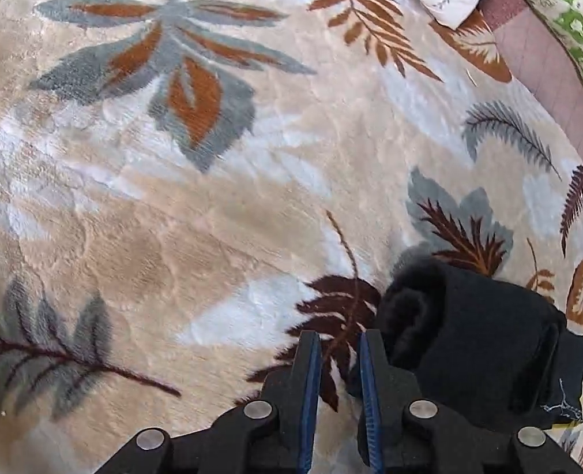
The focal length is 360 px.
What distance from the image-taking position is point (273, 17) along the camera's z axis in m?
0.206

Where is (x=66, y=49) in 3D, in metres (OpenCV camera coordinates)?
(-0.125, -0.099, 0.143)

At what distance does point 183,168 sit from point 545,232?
39.6 centimetres

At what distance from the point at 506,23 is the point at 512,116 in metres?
0.137

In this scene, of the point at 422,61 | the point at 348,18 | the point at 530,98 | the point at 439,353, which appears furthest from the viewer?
the point at 530,98

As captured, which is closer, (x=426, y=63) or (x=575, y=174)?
(x=426, y=63)

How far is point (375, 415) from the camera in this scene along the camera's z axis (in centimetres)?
7.6

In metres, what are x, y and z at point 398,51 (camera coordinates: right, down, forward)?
(0.085, -0.157, 0.260)

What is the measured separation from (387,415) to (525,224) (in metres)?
0.342

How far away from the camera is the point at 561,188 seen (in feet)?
1.293

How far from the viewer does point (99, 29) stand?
0.153 meters

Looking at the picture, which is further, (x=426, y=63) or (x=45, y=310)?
(x=426, y=63)

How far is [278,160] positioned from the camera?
189 millimetres

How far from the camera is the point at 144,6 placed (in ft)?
0.545

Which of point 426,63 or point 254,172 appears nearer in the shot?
point 254,172

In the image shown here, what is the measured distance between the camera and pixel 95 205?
0.143 m

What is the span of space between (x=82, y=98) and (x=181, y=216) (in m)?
0.082

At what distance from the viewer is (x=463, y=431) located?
0.062m

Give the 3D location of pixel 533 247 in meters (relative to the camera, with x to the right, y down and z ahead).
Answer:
(0.263, 0.010, 0.324)

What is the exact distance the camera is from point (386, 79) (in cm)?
24.6

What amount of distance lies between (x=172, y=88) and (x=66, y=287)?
0.361 feet

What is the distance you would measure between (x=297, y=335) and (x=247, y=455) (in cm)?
11.5

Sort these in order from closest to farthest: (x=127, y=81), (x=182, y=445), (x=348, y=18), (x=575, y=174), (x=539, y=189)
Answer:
(x=182, y=445)
(x=127, y=81)
(x=348, y=18)
(x=539, y=189)
(x=575, y=174)
